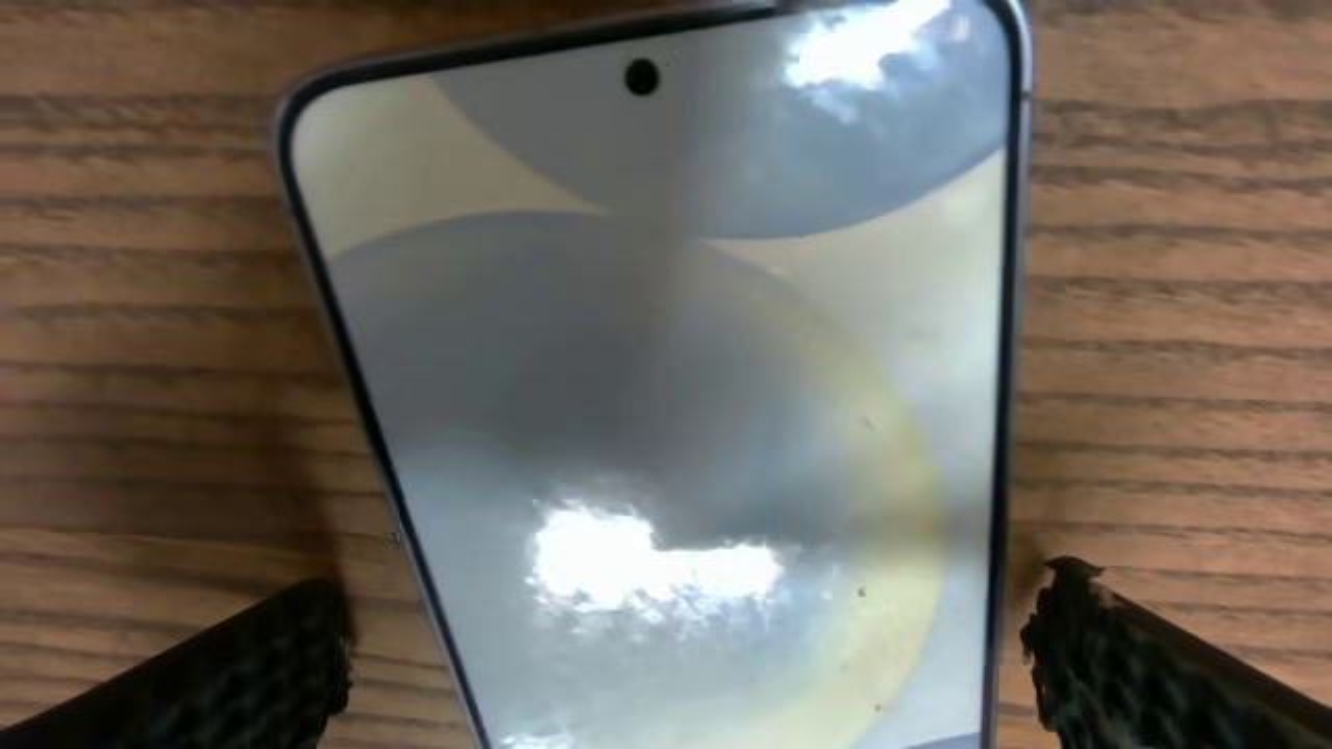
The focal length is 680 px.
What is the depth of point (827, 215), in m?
0.073
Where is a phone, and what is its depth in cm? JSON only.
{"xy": [658, 221], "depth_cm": 7.4}
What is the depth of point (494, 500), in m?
0.086
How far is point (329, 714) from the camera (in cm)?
8.9
